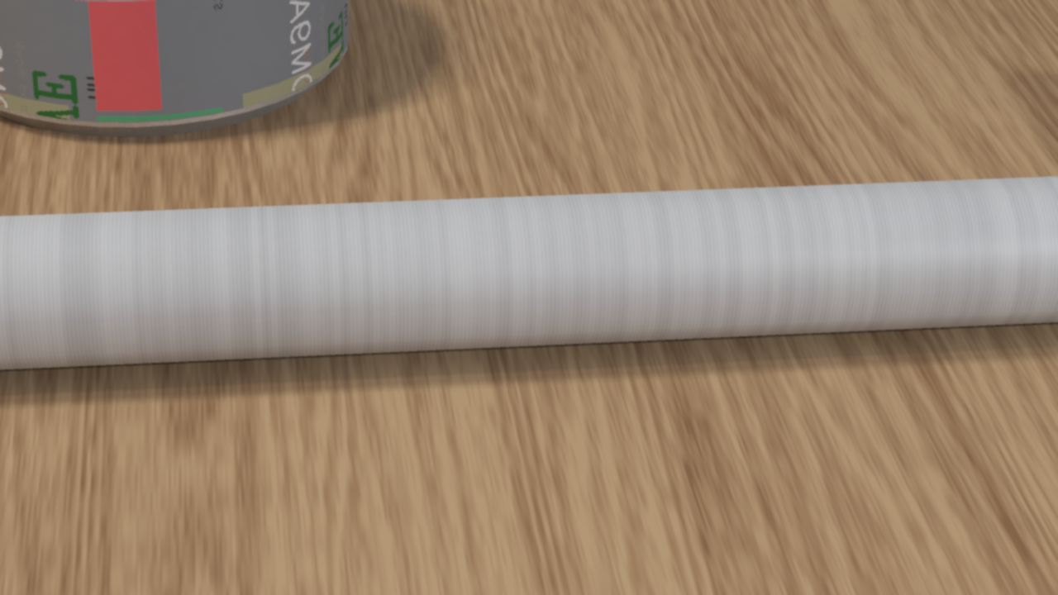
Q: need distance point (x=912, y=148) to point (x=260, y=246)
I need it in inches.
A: about 5.9 in
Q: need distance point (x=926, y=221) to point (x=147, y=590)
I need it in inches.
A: about 5.5 in
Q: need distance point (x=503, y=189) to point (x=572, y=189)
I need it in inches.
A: about 0.5 in
